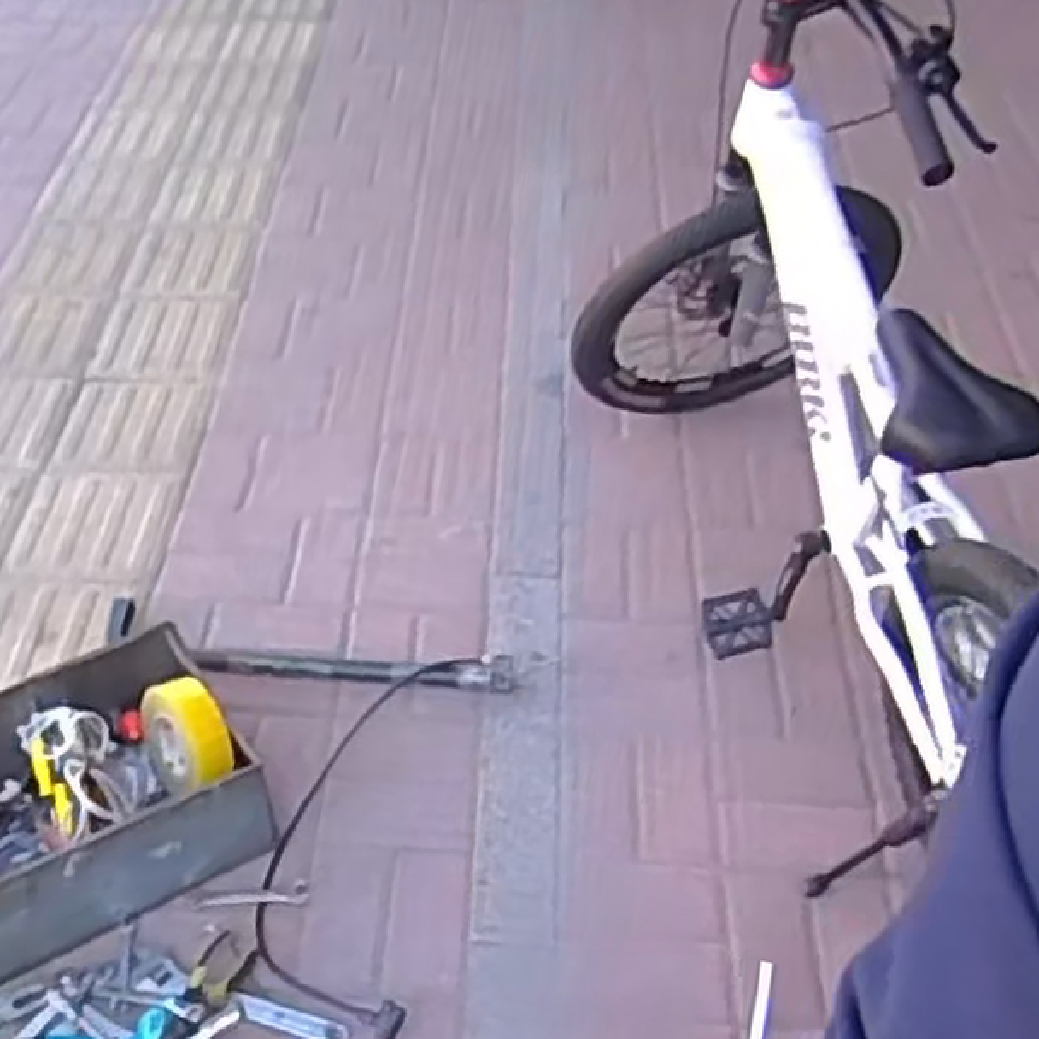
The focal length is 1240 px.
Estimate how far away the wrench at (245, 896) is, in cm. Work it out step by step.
Edge pixels: (196, 900), (309, 895)
Real size across the line of sight ≈ 13.9 cm
Size in pixels = √((309 − 196)² + (900 − 895)²) = 113 px
Depth = focal length × real size ÷ size in pixels = 1240 × 13.9 ÷ 113 = 152.5 cm
